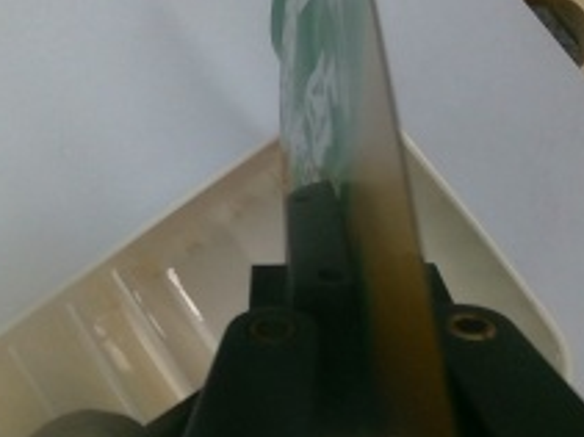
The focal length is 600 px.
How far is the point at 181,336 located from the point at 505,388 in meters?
0.24

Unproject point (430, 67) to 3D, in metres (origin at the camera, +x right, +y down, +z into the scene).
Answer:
(0.071, -0.078, 0.307)

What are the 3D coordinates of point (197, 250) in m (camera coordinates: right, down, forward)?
(-0.046, 0.015, 0.293)

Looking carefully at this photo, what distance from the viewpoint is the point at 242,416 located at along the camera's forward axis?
0.06 m

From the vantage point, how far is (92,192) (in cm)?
30.5

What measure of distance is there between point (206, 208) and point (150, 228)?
0.03m

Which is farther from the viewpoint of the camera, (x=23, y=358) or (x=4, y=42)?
(x=4, y=42)

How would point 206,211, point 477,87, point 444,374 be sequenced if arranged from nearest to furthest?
1. point 444,374
2. point 206,211
3. point 477,87

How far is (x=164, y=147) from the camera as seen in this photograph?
30.6 cm

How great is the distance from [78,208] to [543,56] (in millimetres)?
250

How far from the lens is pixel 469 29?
0.31 m

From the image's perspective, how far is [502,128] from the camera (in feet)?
1.00

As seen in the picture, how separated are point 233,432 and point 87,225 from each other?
0.26 m

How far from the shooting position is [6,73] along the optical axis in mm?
311

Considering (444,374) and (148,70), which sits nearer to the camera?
(444,374)

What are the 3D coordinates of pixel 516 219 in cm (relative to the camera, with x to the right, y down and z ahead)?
(11.1, 0.1, 29.9)

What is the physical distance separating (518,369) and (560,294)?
0.819 feet

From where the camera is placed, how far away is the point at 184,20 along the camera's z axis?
31.2 centimetres

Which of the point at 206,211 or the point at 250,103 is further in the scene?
the point at 250,103

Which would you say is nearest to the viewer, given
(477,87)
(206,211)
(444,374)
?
(444,374)

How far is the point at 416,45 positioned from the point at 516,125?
0.213 ft

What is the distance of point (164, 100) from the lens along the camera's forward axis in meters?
0.31

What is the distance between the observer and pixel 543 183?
301 millimetres
